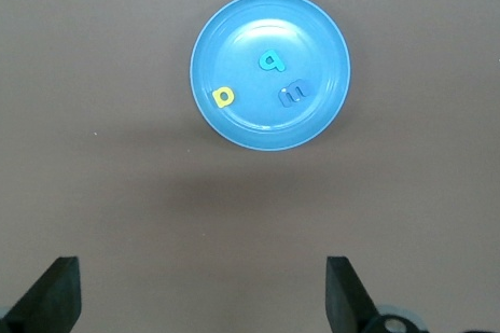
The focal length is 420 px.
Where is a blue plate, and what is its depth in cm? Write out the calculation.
Location: (268, 70)
Opposite edges: (190, 71), (349, 71)
Size in the image = 349 - 190 = 159 px
Real size ~ 19.7 cm
Distance = focal length * real size / size in the image = 420 * 19.7 / 159 = 52.0 cm
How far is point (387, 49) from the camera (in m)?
0.534
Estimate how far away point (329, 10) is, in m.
0.527
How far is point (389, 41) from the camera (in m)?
0.532
